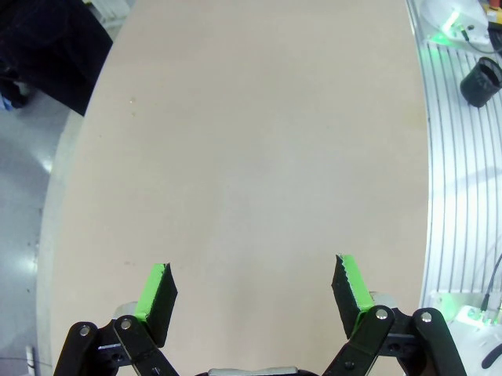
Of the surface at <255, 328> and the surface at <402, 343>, the surface at <402, 343> is higher.
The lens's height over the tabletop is 38.6 cm.
